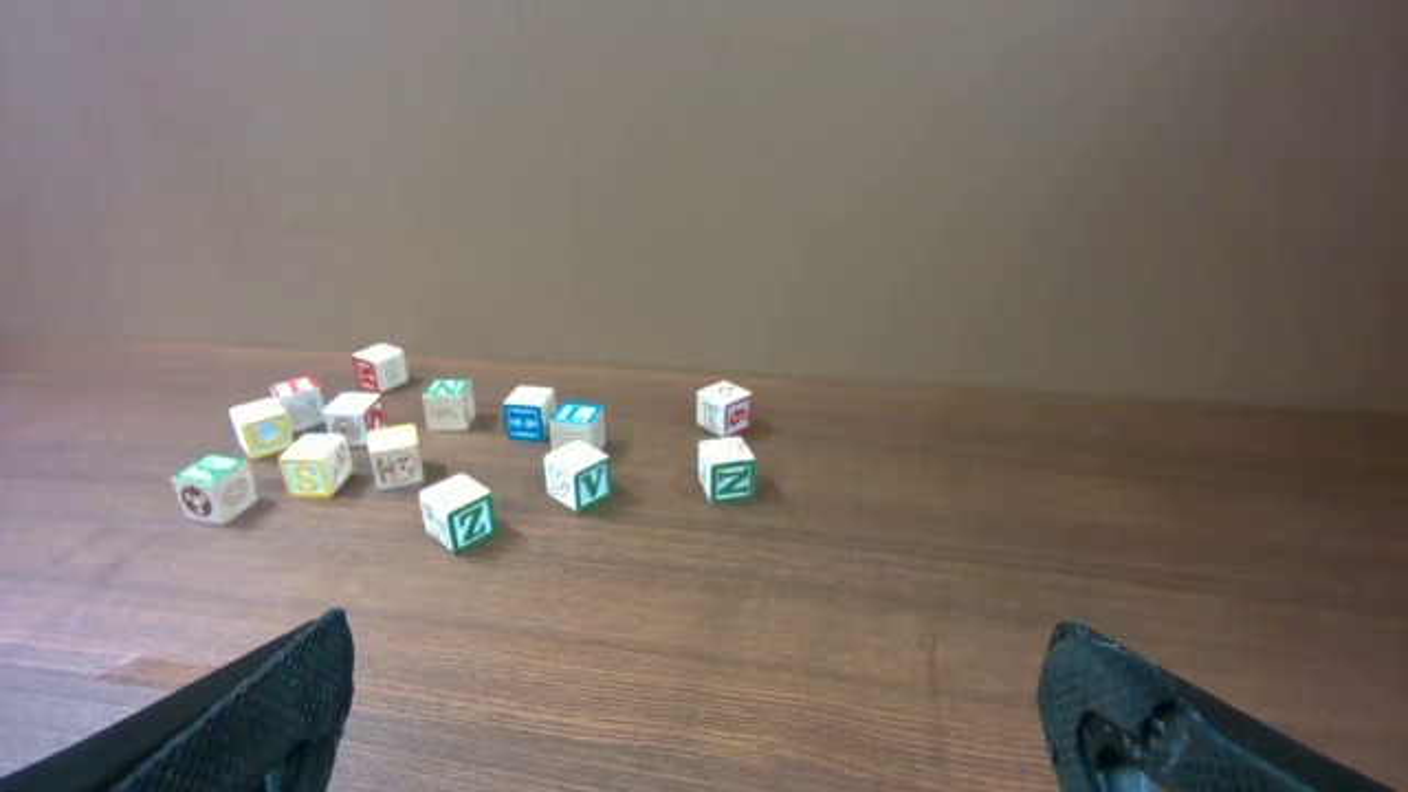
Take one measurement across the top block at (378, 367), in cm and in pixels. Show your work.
True size ≈ 4.2 cm
Endpoints: (354, 371), (406, 363)
Size in pixels = √((406 − 354)² + (371 − 363)²) = 53 px
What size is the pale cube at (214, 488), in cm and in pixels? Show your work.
True size ≈ 4.2 cm
Endpoints: (204, 456), (226, 521)
Size in pixels = √((226 − 204)² + (521 − 456)²) = 69 px
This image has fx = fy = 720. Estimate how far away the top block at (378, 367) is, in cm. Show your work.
Depth = focal length × true size ÷ size in pixels = 720 × 4.2 ÷ 53 = 57.1 cm
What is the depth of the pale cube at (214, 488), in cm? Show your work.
Depth = focal length × true size ÷ size in pixels = 720 × 4.2 ÷ 69 = 43.8 cm
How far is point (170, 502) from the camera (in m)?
0.455
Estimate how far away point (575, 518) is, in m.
0.444
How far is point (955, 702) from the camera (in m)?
0.320
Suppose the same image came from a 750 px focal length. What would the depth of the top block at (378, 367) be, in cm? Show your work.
Depth = focal length × true size ÷ size in pixels = 750 × 4.2 ÷ 53 = 59.4 cm
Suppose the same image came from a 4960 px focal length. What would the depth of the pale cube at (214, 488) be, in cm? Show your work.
Depth = focal length × true size ÷ size in pixels = 4960 × 4.2 ÷ 69 = 301.9 cm
